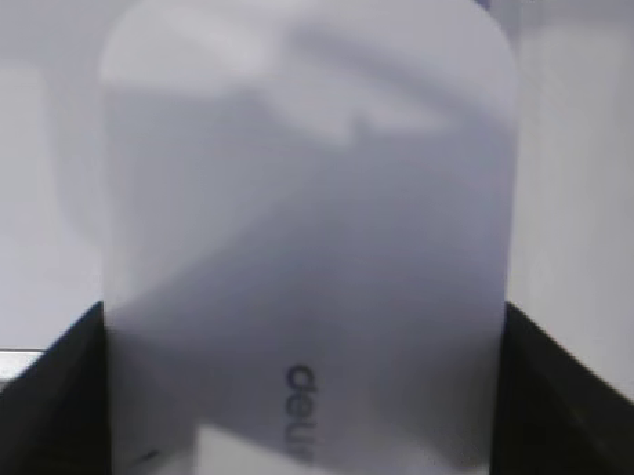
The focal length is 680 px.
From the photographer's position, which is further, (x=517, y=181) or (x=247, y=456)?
(x=517, y=181)

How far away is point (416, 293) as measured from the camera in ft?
0.343

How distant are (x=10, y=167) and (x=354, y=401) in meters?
0.188

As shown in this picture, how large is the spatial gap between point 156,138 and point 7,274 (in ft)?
0.586

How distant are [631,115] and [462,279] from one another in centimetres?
16.2

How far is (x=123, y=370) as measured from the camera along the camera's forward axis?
105mm

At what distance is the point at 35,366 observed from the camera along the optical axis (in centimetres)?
9.3

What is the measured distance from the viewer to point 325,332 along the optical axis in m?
0.105

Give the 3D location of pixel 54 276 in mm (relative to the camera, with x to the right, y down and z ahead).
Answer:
(-96, 14, 248)

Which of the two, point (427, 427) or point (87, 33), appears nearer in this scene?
point (427, 427)

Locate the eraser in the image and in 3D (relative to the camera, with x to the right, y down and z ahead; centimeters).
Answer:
(305, 239), at (-0.2, 0.0, 10.2)

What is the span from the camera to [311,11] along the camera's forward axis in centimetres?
9.7

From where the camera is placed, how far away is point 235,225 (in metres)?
0.101

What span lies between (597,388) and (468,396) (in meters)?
0.024

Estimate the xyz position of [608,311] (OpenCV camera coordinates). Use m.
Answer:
(0.102, 0.026, 0.241)

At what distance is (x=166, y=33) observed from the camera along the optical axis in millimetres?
97

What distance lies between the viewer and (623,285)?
0.788 ft
